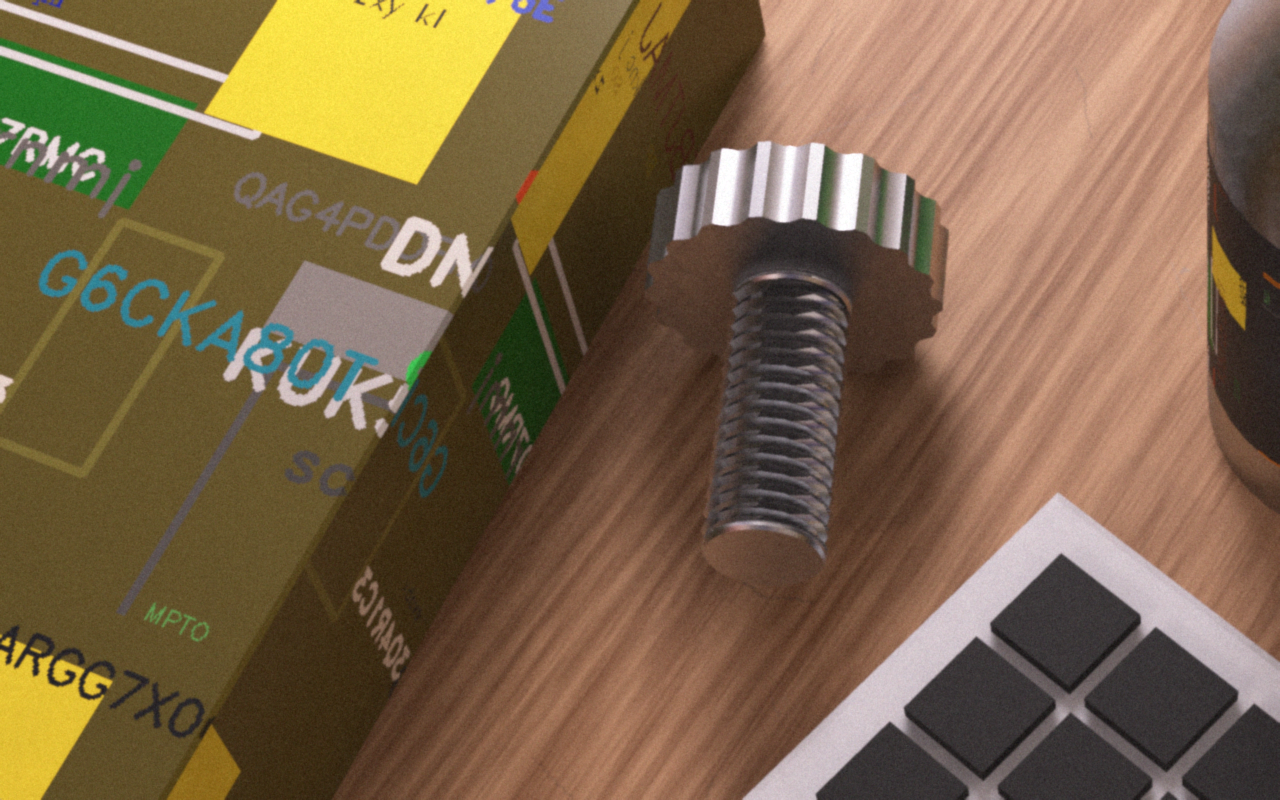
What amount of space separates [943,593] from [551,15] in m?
0.11

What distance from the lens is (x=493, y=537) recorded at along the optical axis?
0.52 meters

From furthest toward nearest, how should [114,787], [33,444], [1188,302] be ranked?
[1188,302], [33,444], [114,787]

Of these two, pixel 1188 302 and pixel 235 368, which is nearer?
pixel 235 368

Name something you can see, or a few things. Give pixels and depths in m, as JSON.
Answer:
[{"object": "bolt", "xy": [789, 327], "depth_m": 0.494}]

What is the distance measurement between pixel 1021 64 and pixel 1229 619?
0.374ft

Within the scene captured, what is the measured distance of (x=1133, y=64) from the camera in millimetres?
550

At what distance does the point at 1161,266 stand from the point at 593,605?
111mm

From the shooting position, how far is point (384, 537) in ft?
1.59

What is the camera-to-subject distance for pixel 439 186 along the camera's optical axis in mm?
494

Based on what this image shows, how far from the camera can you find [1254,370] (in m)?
0.47

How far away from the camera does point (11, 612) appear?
466 mm

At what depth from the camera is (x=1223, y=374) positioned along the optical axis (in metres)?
0.49

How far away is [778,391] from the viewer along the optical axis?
19.25 inches

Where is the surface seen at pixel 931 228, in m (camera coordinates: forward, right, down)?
(0.500, 0.046, -0.027)

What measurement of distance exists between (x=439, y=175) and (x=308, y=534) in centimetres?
6.5

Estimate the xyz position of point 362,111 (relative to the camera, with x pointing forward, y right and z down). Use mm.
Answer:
(504, -44, -46)
